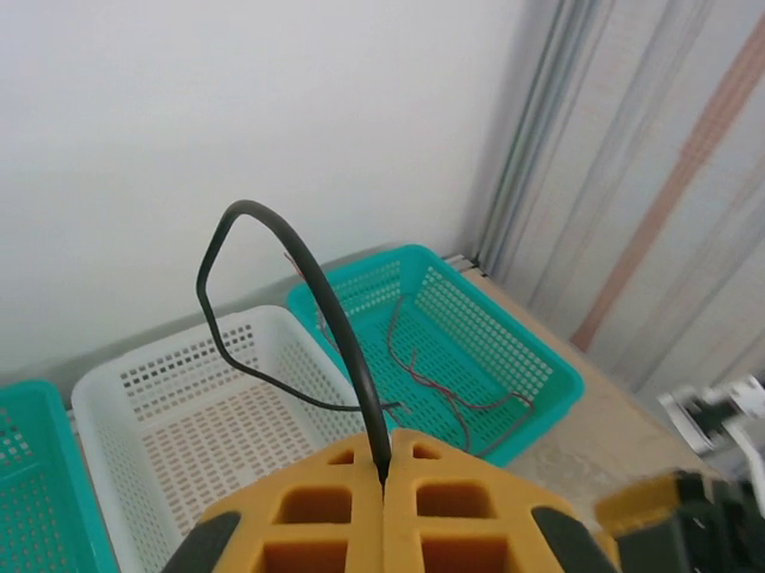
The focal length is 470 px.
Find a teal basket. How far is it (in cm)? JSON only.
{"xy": [476, 351], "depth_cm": 72.1}
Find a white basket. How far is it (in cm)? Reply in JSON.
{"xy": [179, 430], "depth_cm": 58.6}
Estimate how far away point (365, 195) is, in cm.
74.5
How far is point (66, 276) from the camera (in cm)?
54.1
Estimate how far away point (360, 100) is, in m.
0.63
